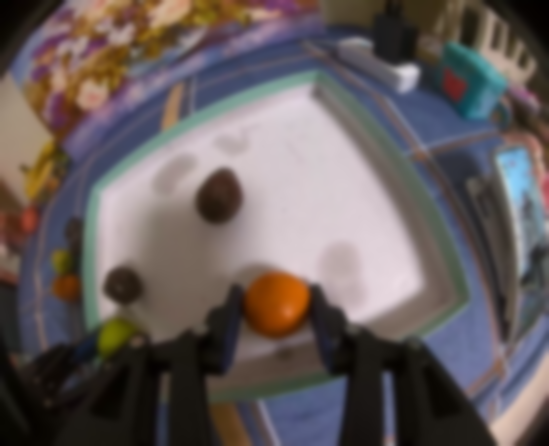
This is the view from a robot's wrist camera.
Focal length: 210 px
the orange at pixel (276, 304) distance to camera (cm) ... 10
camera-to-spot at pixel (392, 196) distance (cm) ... 14
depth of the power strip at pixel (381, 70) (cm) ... 17
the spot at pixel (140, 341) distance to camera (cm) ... 6
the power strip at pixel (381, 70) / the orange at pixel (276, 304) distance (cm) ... 27
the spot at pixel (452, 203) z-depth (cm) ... 13
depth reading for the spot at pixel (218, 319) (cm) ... 8
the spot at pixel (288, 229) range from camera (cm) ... 14
